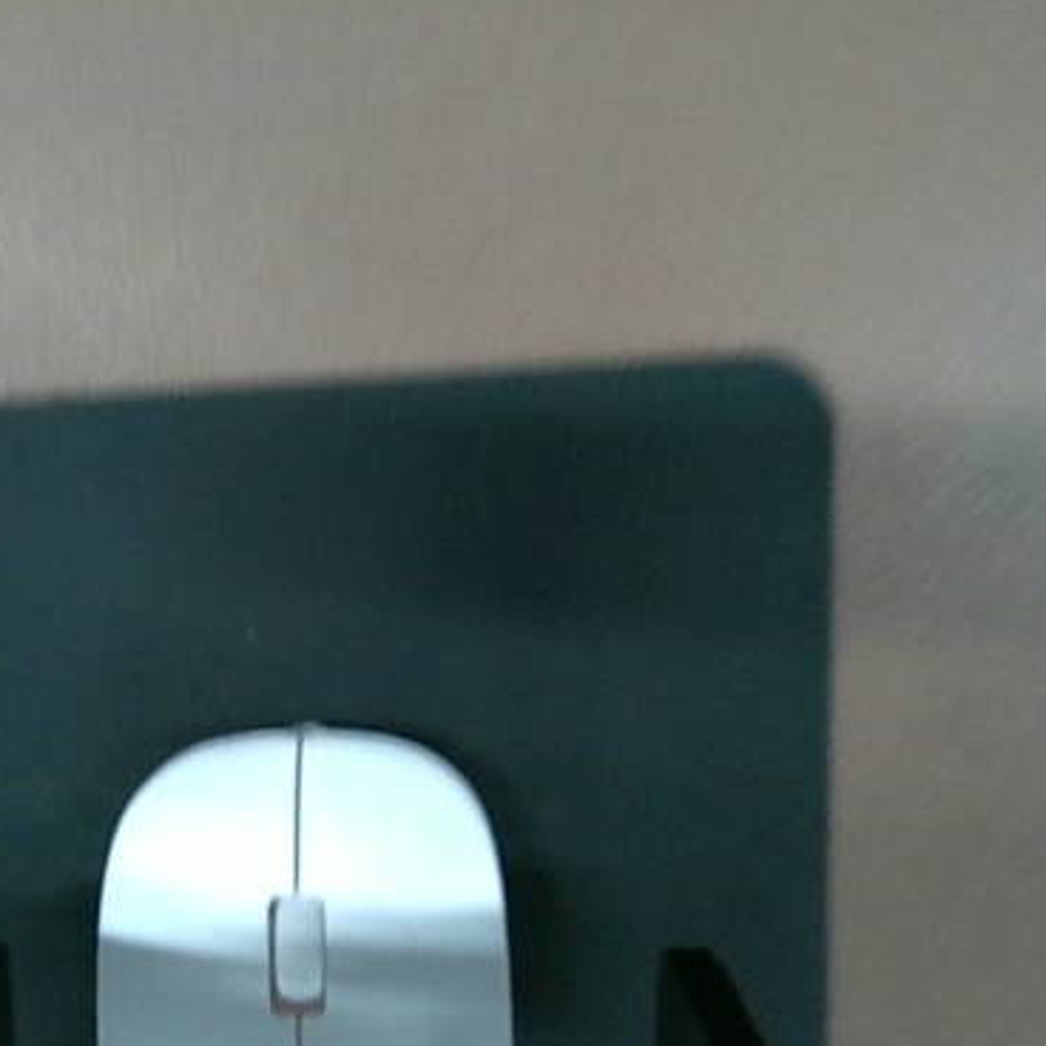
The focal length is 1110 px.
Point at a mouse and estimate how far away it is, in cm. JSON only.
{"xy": [302, 916], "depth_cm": 14.6}
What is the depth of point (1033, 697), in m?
0.159
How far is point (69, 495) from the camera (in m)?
0.156
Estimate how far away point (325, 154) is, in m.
0.148
